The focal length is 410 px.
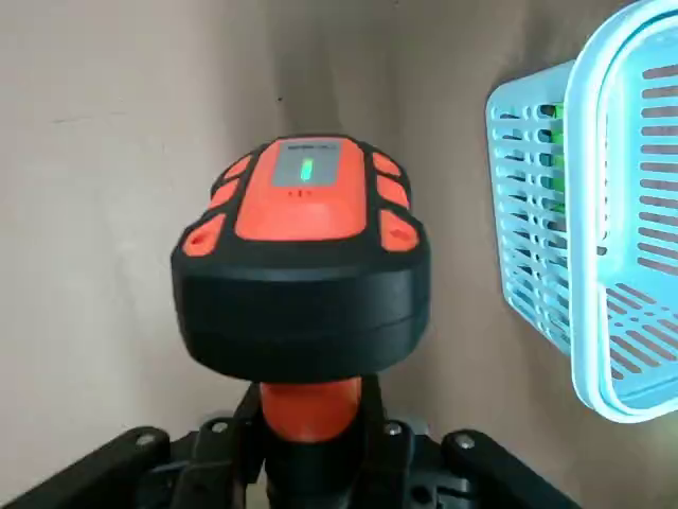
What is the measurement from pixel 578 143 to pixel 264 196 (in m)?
0.239

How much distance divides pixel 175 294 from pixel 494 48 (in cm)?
42.4

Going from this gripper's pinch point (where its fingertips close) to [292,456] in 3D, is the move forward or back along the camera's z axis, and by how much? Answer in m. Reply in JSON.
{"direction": "back", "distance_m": 0.037}

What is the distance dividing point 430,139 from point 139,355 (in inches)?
14.86

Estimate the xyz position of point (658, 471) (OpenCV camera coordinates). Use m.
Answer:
(0.509, 0.339, 0.656)

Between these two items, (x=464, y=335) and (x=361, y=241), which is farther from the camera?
(x=464, y=335)

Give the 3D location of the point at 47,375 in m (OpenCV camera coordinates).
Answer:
(-0.301, 0.118, 0.417)

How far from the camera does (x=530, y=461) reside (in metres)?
0.592

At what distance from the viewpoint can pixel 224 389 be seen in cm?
46.0

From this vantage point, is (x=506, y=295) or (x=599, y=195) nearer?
(x=599, y=195)

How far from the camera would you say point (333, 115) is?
0.395 metres

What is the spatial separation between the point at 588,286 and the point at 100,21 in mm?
438

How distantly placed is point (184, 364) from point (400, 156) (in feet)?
1.041

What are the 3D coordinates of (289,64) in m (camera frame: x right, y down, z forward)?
(-0.047, -0.179, 0.374)

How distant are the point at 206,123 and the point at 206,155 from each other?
0.028 m

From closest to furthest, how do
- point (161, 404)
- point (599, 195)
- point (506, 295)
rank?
1. point (599, 195)
2. point (161, 404)
3. point (506, 295)

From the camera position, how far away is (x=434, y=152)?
0.426 m

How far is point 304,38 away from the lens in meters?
0.370

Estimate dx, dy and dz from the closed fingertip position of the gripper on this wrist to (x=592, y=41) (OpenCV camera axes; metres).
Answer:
(0.164, -0.185, 0.095)

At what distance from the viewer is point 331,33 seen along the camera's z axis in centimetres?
37.3

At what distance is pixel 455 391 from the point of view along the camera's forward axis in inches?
20.73

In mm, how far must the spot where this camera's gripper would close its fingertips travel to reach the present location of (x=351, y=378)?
66

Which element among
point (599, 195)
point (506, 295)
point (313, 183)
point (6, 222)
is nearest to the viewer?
point (313, 183)

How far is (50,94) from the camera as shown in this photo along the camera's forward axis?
1.130 feet

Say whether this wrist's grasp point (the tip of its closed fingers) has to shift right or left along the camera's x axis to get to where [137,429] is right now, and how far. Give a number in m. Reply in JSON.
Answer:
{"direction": "left", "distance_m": 0.044}

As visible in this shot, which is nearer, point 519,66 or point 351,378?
point 351,378

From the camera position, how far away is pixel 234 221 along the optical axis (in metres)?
0.105
